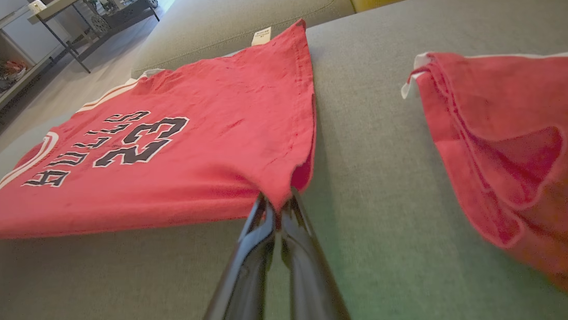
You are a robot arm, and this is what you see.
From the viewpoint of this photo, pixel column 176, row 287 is 7 inches away.
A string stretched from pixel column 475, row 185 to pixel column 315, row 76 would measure 8 inches.
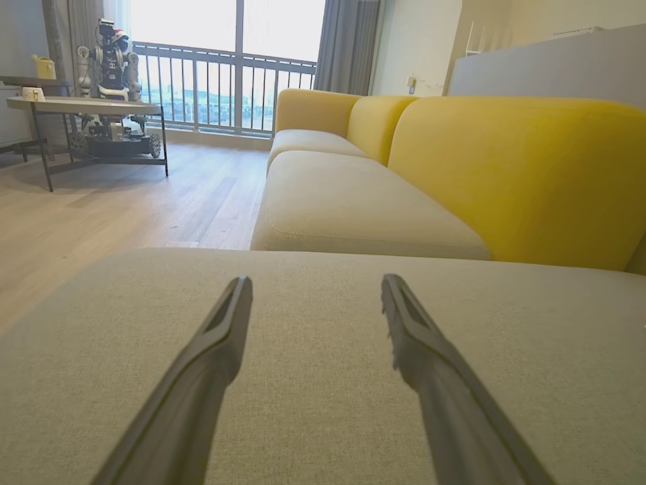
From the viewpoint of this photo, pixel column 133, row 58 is 98 inches away.
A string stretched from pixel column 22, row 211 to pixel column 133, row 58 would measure 65 inches.
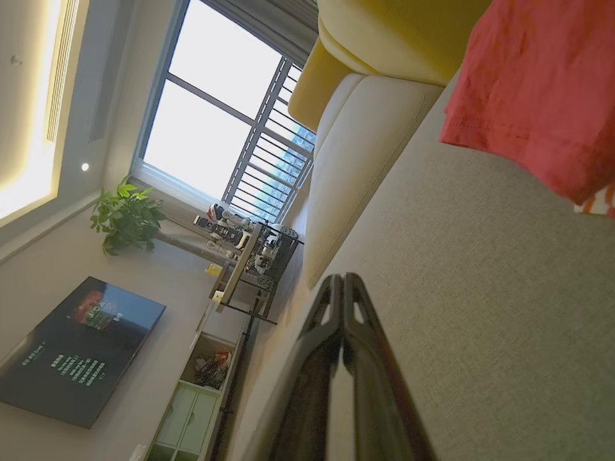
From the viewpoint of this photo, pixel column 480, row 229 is 8 inches away.
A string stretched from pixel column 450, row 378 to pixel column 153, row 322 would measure 126 inches.
